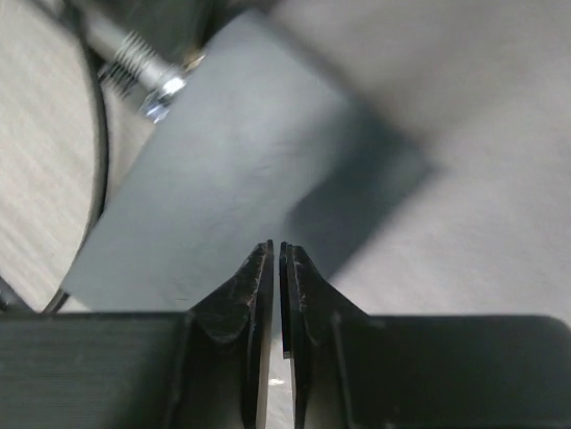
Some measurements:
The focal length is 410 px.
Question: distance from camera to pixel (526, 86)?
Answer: Roughly 16.2 centimeters.

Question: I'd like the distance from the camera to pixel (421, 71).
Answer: Roughly 16.6 centimeters.

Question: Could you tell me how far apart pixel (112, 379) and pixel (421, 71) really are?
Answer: Roughly 16.8 centimeters.

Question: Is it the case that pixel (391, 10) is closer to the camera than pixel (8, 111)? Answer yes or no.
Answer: Yes.

